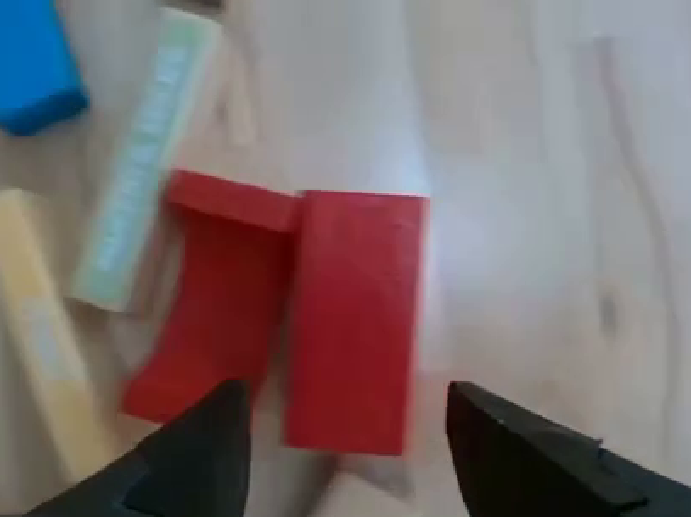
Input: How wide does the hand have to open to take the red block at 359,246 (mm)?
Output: 29 mm
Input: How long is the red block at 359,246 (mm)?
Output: 62 mm
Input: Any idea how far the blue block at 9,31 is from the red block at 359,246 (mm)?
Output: 115 mm
